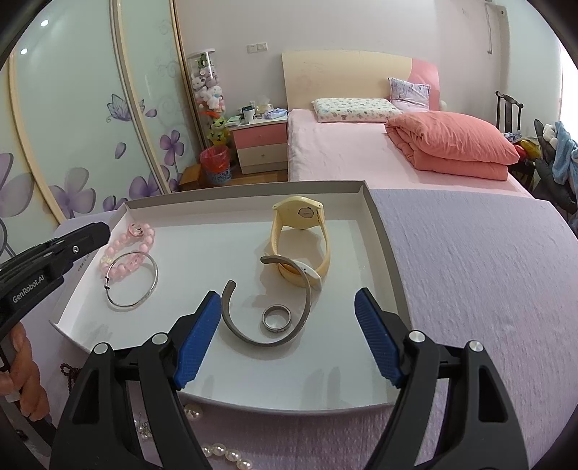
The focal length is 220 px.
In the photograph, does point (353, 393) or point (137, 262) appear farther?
point (137, 262)

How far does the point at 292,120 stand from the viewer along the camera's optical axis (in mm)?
1523

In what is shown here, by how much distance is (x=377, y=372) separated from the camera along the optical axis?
11.8 cm

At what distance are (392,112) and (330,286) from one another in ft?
5.450

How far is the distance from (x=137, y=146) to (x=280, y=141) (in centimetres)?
108.6

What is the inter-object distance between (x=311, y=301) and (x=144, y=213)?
255mm

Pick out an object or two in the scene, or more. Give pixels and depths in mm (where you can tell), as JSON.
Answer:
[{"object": "lilac textured counter", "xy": [470, 275], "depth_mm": 158}, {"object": "pink bead bracelet", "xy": [128, 249]}, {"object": "thin silver bangle", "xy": [132, 282]}, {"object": "shallow white tray", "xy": [383, 231], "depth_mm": 170}, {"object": "pale yellow watch", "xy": [300, 238], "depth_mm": 216}, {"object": "small silver ring", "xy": [276, 318]}]

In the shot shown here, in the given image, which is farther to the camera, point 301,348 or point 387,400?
point 301,348

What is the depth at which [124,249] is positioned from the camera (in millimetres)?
230

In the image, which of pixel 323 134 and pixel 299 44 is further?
pixel 299 44

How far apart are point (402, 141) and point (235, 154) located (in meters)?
1.411

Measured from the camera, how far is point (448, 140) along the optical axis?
2.423 feet

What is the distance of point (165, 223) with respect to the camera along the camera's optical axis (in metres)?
0.256

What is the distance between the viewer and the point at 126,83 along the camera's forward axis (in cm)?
83.2

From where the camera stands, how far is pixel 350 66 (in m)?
1.450

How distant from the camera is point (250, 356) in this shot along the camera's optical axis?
138 millimetres

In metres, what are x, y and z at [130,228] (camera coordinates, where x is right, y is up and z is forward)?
(-0.207, 0.008, 0.239)

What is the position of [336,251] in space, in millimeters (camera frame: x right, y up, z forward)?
(43, -15, 199)
